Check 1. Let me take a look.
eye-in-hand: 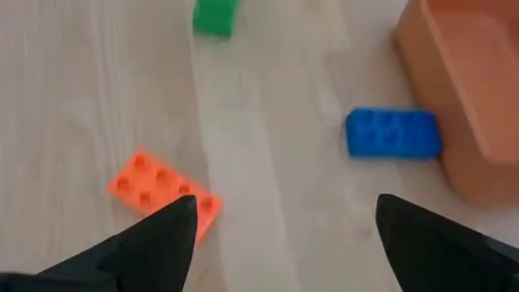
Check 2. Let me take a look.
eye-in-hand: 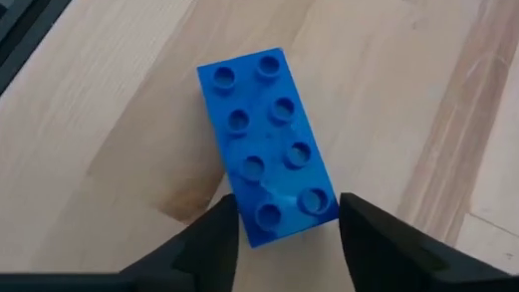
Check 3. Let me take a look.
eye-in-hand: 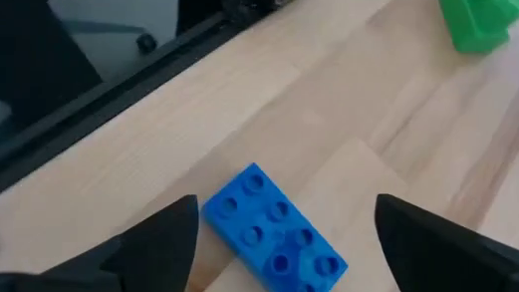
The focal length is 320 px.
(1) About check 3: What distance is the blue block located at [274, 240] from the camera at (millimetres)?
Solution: 137mm.
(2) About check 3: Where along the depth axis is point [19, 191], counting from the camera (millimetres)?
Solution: Roughly 139mm.
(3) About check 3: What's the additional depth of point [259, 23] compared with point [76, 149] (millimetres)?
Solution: Approximately 58mm.
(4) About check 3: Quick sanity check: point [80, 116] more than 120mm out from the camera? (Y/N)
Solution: Y
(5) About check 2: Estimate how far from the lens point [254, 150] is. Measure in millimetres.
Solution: 105mm.
